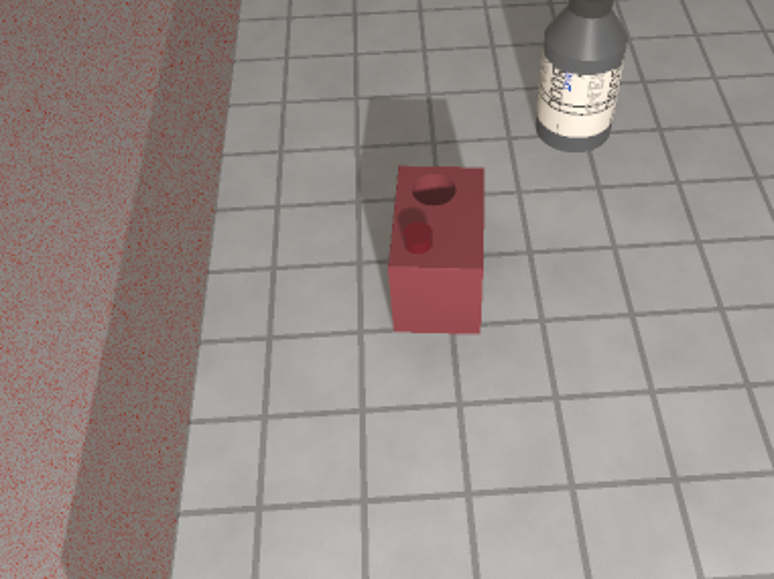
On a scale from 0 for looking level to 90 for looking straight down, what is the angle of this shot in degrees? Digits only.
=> 51
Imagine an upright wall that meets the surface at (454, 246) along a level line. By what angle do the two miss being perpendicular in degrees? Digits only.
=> 0
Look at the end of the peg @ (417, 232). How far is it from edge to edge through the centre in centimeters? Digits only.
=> 1.7
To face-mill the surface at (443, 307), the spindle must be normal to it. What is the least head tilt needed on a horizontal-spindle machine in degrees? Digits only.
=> 0
